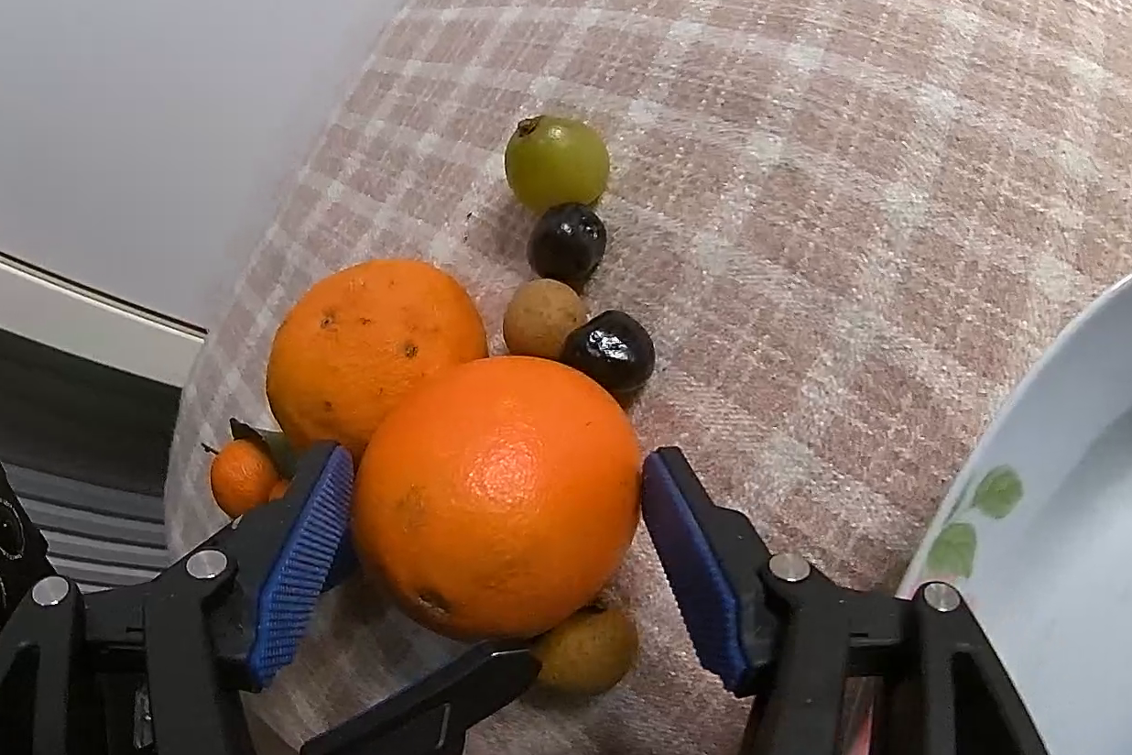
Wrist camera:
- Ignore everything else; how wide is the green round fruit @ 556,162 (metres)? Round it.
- 0.03m
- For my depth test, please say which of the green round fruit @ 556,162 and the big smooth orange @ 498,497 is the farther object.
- the green round fruit
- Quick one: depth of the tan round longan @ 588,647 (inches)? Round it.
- 5in
